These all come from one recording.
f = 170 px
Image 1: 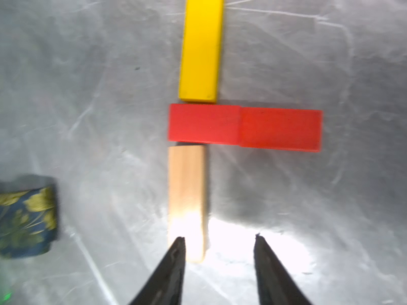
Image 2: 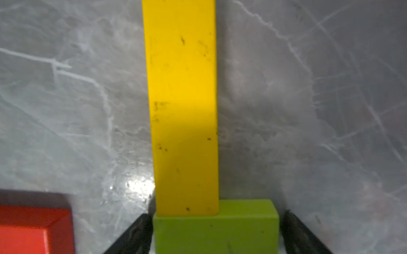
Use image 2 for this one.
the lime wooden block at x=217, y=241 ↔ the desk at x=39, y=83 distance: 11.7 centimetres.
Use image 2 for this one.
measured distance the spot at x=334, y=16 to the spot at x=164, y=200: 11.3 centimetres.
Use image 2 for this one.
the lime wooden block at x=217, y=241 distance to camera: 8.3 centimetres.
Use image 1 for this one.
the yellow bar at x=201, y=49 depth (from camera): 13.8 centimetres.
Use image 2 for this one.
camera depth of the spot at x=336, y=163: 8.8 centimetres.
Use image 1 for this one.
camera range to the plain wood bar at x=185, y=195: 14.2 centimetres.
